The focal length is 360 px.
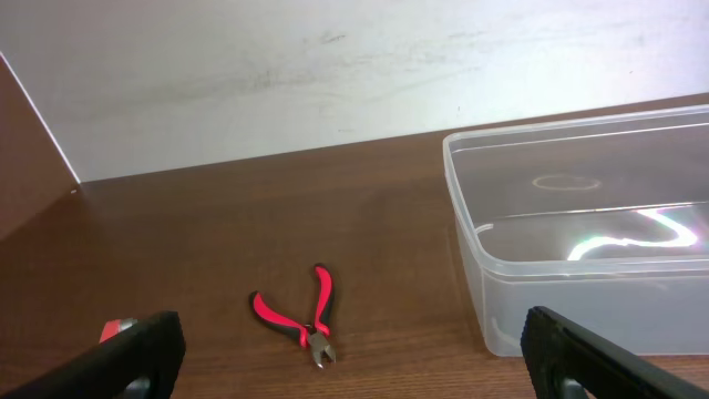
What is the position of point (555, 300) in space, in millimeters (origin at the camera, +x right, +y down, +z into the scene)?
(118, 59, 211)

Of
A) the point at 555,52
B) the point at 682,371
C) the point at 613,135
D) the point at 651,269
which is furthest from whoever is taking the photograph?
the point at 555,52

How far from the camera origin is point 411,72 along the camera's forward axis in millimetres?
560

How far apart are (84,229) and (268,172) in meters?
0.272

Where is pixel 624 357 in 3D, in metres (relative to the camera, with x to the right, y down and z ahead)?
(0.049, 0.029, 0.065)

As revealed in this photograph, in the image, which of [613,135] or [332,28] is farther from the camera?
[332,28]

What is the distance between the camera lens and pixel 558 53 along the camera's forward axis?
1.779ft

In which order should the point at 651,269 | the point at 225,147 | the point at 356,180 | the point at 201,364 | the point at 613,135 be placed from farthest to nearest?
the point at 225,147
the point at 356,180
the point at 613,135
the point at 201,364
the point at 651,269

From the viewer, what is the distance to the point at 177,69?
0.561 meters

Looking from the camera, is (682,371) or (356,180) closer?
(682,371)

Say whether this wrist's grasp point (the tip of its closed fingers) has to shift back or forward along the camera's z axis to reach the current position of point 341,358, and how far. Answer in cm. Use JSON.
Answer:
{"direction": "forward", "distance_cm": 17.9}

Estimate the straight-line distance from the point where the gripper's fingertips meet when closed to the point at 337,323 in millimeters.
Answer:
220

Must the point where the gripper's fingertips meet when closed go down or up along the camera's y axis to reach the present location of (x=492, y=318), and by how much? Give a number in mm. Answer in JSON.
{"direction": "down", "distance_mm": 45}

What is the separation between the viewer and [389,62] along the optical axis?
0.552 meters

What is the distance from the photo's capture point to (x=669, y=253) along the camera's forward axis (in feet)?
1.008

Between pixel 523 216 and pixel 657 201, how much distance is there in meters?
0.129

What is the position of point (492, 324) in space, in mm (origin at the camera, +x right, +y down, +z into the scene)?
(92, 83, 241)

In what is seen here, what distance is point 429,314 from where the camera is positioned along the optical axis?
0.972 feet

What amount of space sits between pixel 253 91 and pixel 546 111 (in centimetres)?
48.1

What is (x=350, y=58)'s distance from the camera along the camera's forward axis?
549mm

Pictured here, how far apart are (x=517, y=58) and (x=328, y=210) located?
37.6cm

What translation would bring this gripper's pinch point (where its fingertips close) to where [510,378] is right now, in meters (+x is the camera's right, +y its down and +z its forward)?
(0.105, 0.087, 0.146)

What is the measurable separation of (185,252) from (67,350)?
14.0cm

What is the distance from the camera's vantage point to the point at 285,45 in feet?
1.778

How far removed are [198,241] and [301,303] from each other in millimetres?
188

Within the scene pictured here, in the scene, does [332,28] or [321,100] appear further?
[321,100]

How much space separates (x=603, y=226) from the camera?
13.69 inches
